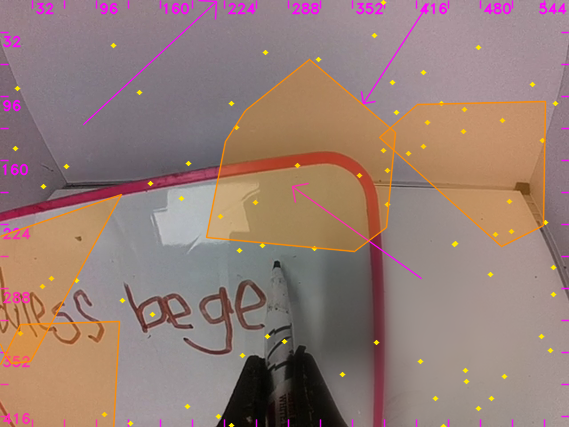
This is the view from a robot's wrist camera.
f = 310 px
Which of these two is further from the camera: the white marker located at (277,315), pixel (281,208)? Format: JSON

{"result": "pixel (281,208)"}

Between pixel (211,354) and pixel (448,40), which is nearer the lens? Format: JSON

{"result": "pixel (211,354)"}

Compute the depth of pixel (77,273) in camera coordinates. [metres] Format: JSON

{"result_m": 0.151}

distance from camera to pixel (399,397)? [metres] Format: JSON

{"result_m": 0.255}

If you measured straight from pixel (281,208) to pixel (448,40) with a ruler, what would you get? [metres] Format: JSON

{"result_m": 0.399}

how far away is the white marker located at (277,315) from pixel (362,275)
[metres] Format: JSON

{"result_m": 0.058}

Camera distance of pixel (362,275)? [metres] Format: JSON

{"result_m": 0.147}

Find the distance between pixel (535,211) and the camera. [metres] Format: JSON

{"result_m": 0.395}

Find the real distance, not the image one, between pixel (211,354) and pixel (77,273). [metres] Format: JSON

{"result_m": 0.091}

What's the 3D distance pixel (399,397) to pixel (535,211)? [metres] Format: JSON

{"result_m": 0.394}

